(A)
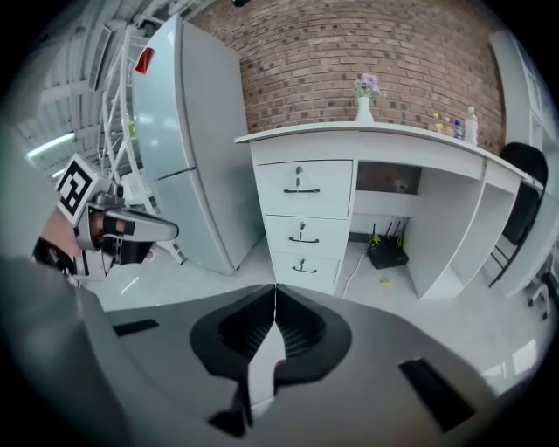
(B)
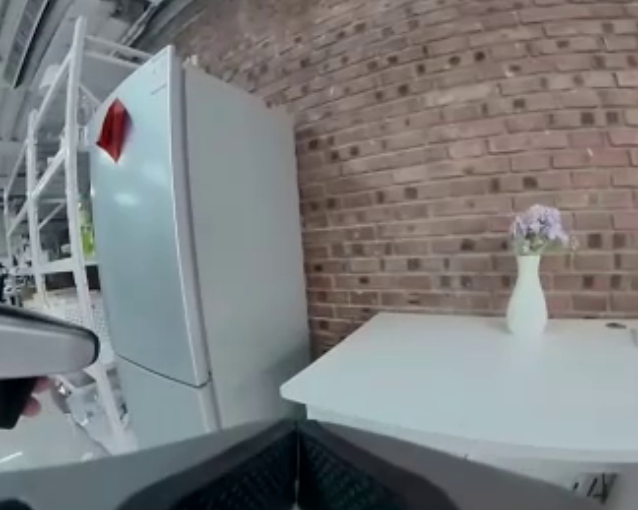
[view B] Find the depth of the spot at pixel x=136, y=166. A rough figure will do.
Roughly 69 centimetres.
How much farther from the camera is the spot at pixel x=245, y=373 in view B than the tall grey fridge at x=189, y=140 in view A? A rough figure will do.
36 centimetres.
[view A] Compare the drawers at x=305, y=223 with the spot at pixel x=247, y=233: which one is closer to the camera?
The drawers at x=305, y=223.
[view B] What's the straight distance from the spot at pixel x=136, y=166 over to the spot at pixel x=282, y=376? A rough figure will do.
Roughly 79 centimetres.
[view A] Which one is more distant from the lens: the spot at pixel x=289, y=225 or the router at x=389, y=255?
The router at x=389, y=255.
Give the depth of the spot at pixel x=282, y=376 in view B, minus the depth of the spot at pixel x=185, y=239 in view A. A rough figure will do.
21 centimetres.
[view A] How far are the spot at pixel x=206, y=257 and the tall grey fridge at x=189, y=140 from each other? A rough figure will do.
Roughly 66 centimetres.
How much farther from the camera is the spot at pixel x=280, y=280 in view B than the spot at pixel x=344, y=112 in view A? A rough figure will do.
37 centimetres.
